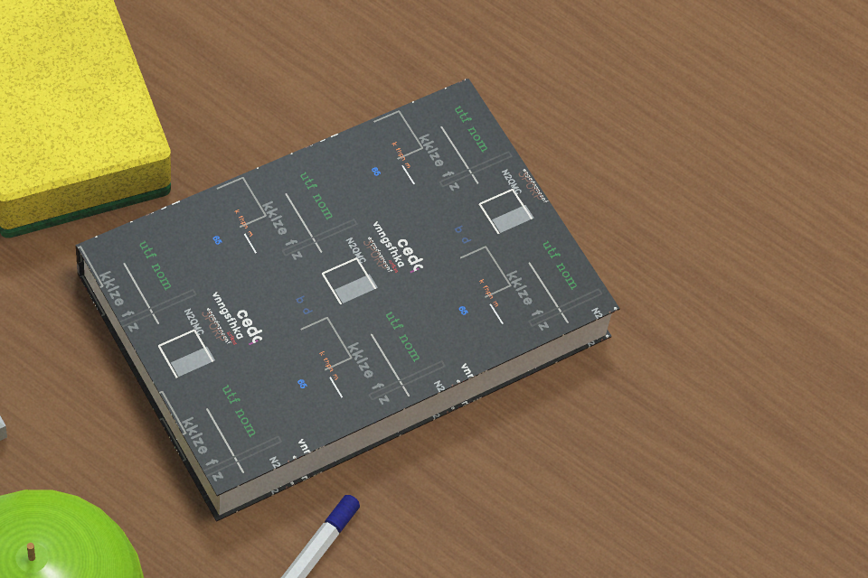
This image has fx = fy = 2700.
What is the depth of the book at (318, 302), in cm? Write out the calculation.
Real size: about 17.8 cm
Edge pixels: (140, 386), (545, 196)
Size in pixels = sqrt((545 - 140)^2 + (386 - 196)^2) = 447 px
Depth = focal length * real size / size in pixels = 2700 * 17.8 / 447 = 107.5 cm
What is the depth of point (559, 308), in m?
1.054
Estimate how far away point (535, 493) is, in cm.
104.1
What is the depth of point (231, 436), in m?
1.016
